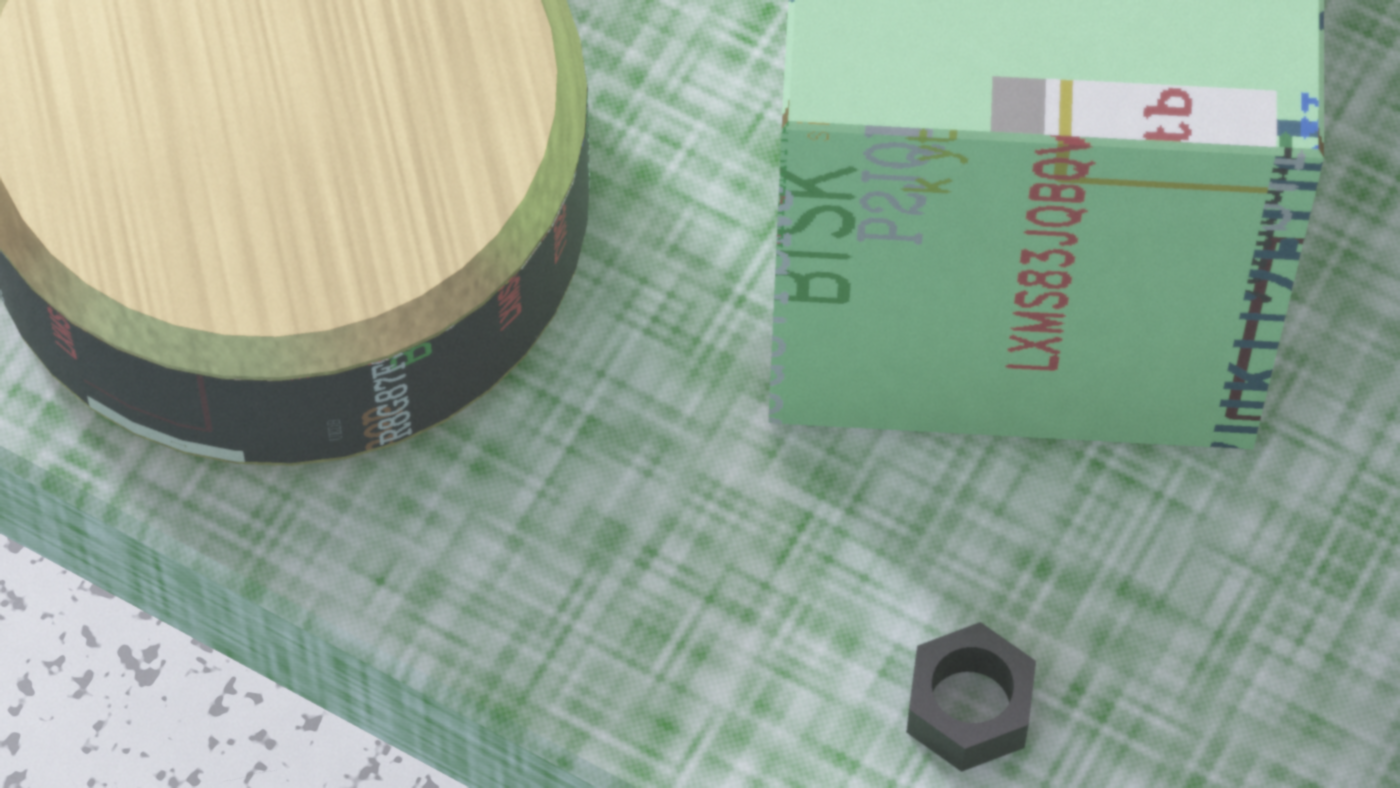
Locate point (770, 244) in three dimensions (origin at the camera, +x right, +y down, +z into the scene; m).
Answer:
(0.010, -0.021, 0.712)

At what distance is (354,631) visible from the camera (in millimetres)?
685

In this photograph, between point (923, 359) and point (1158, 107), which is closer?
point (1158, 107)

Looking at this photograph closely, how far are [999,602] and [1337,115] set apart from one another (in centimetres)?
9.1

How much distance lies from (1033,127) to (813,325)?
0.059 m

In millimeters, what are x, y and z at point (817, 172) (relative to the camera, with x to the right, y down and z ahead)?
(15, -28, 634)

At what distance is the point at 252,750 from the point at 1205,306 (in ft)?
3.267

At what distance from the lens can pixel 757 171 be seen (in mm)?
717

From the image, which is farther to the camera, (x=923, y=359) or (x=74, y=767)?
(x=74, y=767)

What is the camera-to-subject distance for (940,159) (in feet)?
2.065

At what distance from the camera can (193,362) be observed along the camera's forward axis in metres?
0.667

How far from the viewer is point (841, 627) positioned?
2.250ft

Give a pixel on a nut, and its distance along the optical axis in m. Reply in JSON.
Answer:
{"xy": [989, 662], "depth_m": 0.678}

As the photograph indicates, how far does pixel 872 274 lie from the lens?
2.158 ft

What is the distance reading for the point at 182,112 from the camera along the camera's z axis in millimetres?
680

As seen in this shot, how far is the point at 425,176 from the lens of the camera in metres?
0.676

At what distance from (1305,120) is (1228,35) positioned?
0.015 metres

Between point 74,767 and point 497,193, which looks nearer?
point 497,193
